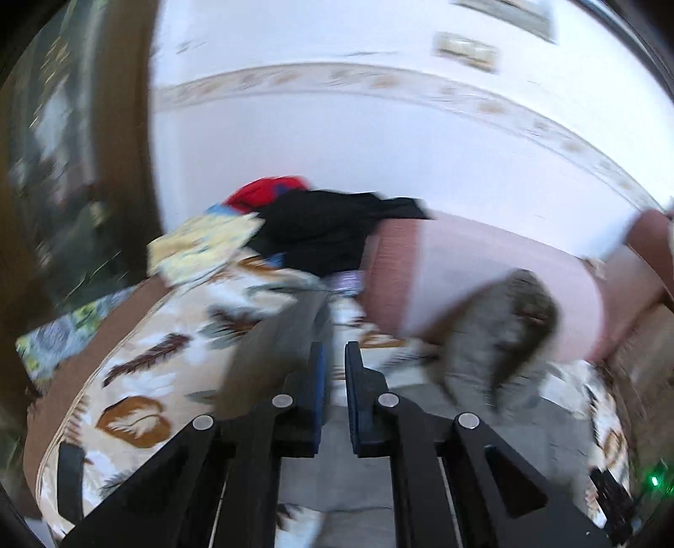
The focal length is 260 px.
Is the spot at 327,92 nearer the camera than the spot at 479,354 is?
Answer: Nope
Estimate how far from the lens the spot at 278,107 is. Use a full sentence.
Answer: The camera sees the spot at 278,107 at a depth of 654 millimetres.
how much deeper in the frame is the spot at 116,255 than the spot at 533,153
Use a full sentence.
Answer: The depth gap between the spot at 533,153 and the farther spot at 116,255 is 180 millimetres.
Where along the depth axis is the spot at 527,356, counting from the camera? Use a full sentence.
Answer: The depth at the spot at 527,356 is 407 millimetres.
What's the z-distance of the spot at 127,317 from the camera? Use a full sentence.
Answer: The depth at the spot at 127,317 is 467 millimetres.
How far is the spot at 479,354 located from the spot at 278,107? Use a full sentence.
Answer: Taking depth into account, the spot at 479,354 and the spot at 278,107 are 835 millimetres apart.
